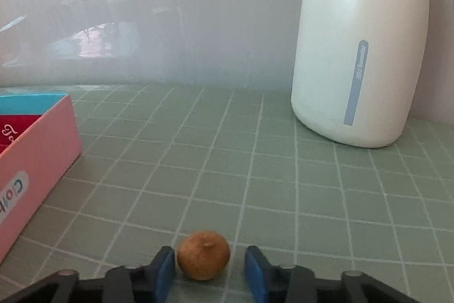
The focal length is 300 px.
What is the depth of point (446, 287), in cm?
14.3
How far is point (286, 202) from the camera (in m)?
0.21
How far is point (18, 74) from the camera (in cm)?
46.0
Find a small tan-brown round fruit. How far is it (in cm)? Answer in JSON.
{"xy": [204, 252], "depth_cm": 14.8}
